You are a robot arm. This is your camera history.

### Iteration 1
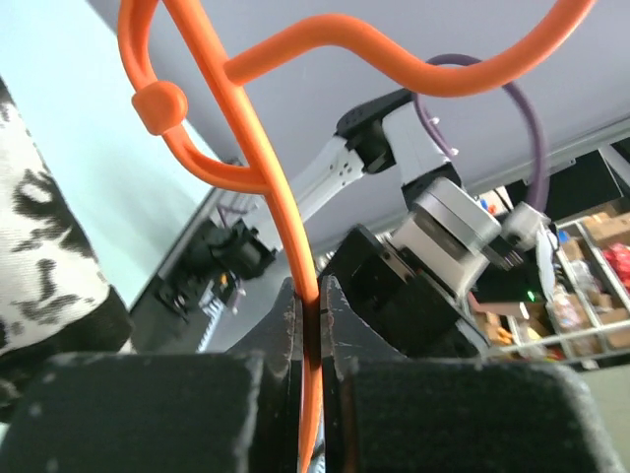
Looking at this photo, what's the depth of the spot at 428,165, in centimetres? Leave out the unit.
41.3


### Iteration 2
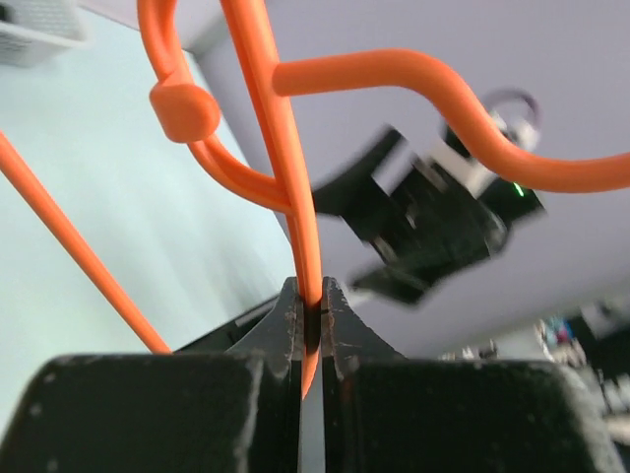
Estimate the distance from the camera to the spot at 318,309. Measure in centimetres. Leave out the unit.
10.6

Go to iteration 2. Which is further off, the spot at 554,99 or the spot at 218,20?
spot at 218,20

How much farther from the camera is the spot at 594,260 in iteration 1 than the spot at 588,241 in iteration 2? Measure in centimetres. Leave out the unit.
284.4

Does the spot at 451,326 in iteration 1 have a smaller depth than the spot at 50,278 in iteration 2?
yes

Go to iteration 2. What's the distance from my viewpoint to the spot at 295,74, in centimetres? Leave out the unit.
8.0

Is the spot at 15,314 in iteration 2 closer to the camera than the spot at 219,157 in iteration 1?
yes

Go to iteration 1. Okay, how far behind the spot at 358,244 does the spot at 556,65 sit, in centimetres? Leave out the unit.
38.3

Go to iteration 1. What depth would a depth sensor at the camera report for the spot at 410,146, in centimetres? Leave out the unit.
45.3

